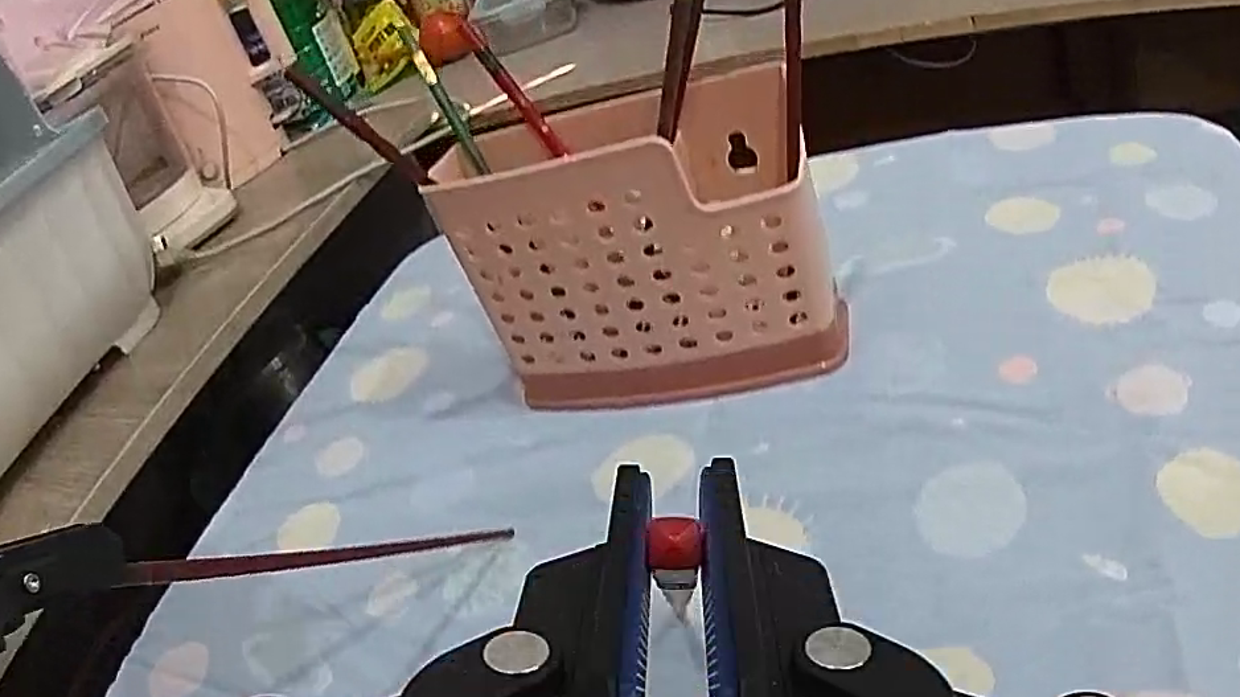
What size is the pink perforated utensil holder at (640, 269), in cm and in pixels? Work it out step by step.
Real size ≈ 16.0 cm
Edges: (597, 105), (673, 400)
Size in pixels = √((673 - 597)² + (400 - 105)²) = 305 px
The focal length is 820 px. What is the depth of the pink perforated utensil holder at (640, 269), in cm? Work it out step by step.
Distance = focal length × real size / size in pixels = 820 × 16.0 / 305 = 43.0 cm
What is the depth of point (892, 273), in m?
0.46
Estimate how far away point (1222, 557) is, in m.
0.25
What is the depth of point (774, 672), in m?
0.08
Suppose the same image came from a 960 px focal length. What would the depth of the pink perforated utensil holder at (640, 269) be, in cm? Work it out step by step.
Distance = focal length × real size / size in pixels = 960 × 16.0 / 305 = 50.4 cm
